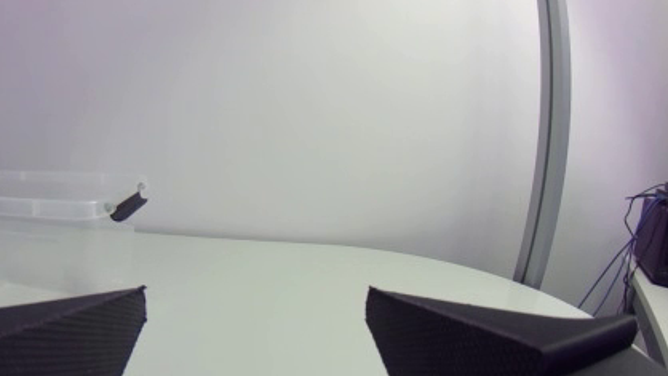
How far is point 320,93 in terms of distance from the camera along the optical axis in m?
0.767

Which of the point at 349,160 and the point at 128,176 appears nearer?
the point at 128,176

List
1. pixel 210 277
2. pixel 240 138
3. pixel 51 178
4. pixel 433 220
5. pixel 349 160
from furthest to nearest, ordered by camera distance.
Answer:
pixel 433 220, pixel 349 160, pixel 240 138, pixel 210 277, pixel 51 178

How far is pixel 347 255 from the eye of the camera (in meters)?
0.749

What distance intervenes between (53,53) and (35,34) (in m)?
0.086

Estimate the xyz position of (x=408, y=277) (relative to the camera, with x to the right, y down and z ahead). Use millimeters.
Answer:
(141, 162, 652)

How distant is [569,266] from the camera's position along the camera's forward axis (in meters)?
1.004

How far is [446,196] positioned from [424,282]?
29.5 centimetres

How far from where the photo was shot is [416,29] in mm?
780

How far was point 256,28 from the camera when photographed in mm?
716

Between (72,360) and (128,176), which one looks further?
(128,176)

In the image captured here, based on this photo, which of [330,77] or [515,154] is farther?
[515,154]

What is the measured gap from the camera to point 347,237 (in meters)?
0.838

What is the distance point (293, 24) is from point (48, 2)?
612mm

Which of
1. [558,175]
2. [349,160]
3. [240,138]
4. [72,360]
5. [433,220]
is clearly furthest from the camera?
[433,220]

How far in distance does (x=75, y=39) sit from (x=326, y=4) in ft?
1.916

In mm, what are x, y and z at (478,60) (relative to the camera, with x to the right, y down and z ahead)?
(372, -314, 821)

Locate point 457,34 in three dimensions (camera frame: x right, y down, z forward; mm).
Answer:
(316, -369, 801)

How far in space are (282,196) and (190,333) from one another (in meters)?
0.436

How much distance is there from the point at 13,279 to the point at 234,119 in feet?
1.807

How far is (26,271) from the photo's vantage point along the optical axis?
0.876 ft

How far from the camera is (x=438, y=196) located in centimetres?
86.2

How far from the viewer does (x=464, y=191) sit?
2.865ft
